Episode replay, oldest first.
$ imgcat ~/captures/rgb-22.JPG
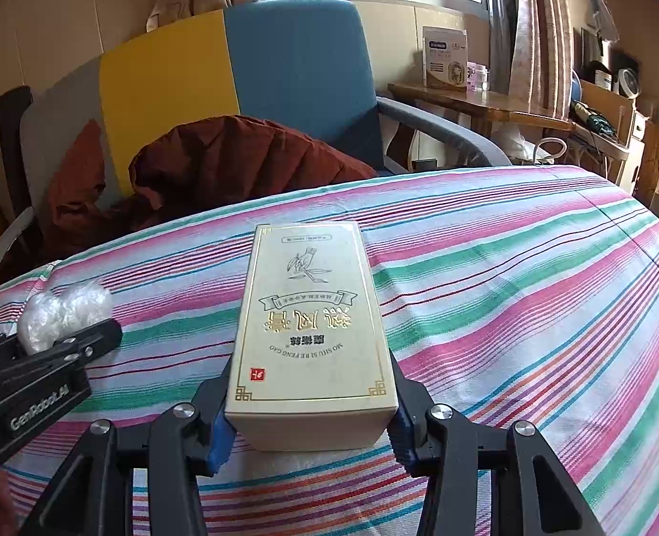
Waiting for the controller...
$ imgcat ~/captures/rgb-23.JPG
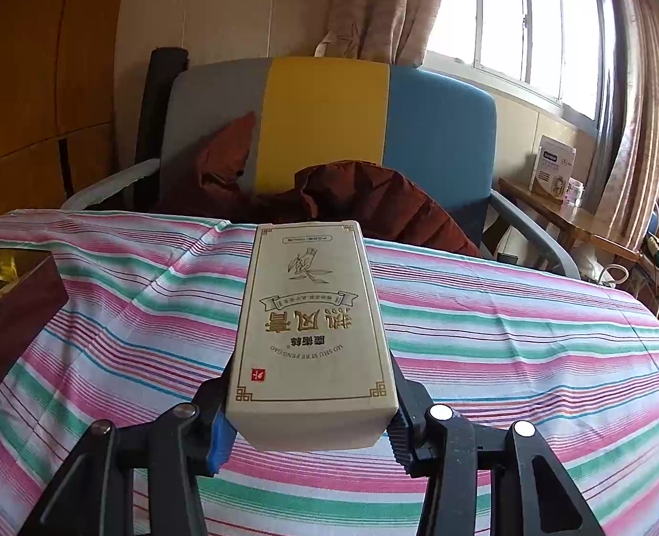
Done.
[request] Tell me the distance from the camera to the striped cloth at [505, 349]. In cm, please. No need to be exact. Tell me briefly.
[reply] That's 24 centimetres.
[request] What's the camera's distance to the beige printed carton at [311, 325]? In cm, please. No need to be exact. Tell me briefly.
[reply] Estimated at 10 centimetres.
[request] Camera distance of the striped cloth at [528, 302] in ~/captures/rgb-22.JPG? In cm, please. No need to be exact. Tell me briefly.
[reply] Close to 16 centimetres.
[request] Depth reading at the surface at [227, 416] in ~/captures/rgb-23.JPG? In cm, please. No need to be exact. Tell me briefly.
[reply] Roughly 8 centimetres.
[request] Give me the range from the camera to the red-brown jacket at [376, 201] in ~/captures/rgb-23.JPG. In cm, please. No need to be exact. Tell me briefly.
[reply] 52 centimetres from the camera.
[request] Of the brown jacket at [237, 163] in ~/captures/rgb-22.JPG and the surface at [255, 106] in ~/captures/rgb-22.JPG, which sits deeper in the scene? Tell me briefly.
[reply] The surface at [255, 106] in ~/captures/rgb-22.JPG sits farther back.
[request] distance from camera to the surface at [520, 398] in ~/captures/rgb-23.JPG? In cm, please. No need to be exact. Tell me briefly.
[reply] Approximately 19 centimetres.
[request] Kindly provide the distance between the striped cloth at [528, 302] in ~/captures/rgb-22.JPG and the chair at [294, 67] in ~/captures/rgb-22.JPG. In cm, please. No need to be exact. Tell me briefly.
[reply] Straight line: 75 centimetres.
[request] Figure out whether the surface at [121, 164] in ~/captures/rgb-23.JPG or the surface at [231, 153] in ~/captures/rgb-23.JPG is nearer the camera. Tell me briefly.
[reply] Looks like the surface at [231, 153] in ~/captures/rgb-23.JPG.
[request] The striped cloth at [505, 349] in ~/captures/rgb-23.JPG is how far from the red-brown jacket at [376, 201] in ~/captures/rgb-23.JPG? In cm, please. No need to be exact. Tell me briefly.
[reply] About 36 centimetres.
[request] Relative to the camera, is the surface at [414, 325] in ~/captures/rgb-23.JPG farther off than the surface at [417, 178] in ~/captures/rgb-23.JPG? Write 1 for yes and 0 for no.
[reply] 0
